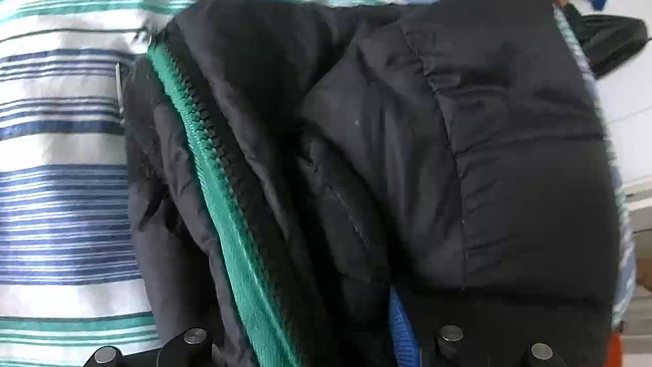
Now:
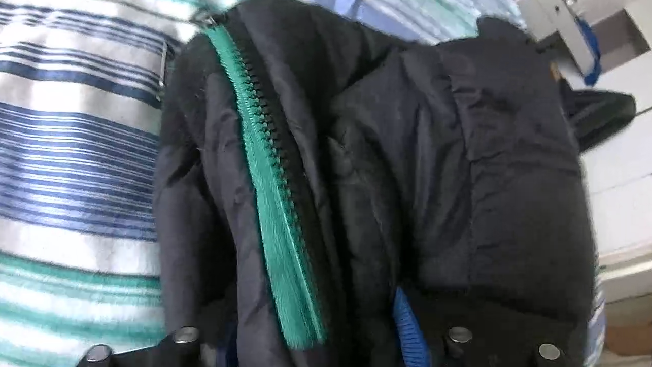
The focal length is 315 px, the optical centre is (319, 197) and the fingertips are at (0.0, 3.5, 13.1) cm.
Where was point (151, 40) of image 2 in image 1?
[101, 62]
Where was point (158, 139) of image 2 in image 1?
[127, 170]
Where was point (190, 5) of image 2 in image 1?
[136, 10]
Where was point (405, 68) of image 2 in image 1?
[365, 60]
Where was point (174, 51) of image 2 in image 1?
[128, 66]
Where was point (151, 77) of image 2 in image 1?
[109, 104]
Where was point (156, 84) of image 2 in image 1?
[115, 110]
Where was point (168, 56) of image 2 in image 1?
[122, 74]
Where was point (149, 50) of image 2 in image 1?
[101, 74]
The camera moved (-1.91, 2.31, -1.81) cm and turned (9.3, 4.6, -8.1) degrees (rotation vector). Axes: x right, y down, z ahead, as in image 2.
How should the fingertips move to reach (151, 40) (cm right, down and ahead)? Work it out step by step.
Match in image 1: (101, 62)
Lens distortion: too large to triangulate
Depth by eye: about 14.2 cm
Right of the camera: about -9.4 cm
Down from the camera: about -8.8 cm
Offset = (right, down, depth) - fingertips = (-9.4, -8.8, 14.2) - (0.0, 3.5, 13.1) = (-9.4, -12.3, 1.1) cm
Between the fingers? no
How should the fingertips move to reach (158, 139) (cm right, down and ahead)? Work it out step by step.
Match in image 1: (127, 170)
Lens distortion: too large to triangulate
Depth by eye: about 13.8 cm
Right of the camera: about -7.9 cm
Down from the camera: about -2.8 cm
Offset = (right, down, depth) - fingertips = (-7.9, -2.8, 13.8) - (0.0, 3.5, 13.1) = (-7.9, -6.3, 0.7) cm
Between the fingers? no
